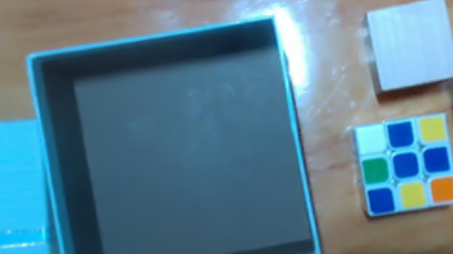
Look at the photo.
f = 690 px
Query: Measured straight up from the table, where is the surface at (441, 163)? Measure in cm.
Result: 5.6 cm.
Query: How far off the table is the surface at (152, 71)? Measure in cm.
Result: 0.0 cm.
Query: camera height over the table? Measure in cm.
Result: 46.8 cm.
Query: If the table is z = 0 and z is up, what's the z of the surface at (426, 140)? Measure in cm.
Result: 5.6 cm.
